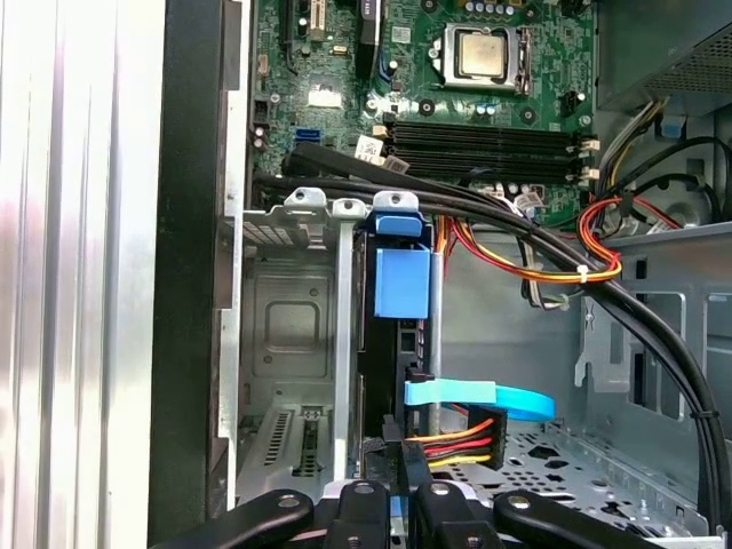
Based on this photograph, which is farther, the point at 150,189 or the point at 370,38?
the point at 150,189

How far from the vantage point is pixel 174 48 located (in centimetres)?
14.8

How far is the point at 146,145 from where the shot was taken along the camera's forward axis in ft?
1.031

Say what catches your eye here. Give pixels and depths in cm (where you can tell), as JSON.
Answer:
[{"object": "drive cage", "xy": [292, 333], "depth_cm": 32.2}, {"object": "red-and-yellow power leads", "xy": [458, 440], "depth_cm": 17.0}, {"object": "blue data cable", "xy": [479, 396]}]

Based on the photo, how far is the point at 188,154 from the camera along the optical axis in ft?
0.487

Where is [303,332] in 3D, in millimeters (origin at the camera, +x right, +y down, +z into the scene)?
(-45, 37, 323)

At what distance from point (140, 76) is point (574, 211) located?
0.326 meters

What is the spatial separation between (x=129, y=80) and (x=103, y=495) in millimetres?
291

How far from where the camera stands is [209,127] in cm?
14.9

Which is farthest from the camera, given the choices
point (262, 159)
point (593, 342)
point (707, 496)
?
point (262, 159)

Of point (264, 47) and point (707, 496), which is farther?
point (264, 47)

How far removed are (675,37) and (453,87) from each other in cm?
13.4

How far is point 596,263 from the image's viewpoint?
27.6 centimetres

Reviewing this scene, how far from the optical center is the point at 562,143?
0.324m

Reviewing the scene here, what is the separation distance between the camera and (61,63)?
311 mm

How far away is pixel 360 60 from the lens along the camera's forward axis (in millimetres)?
270

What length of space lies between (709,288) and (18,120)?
438mm

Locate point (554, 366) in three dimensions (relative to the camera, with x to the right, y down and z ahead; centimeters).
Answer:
(14.4, 6.7, 34.5)
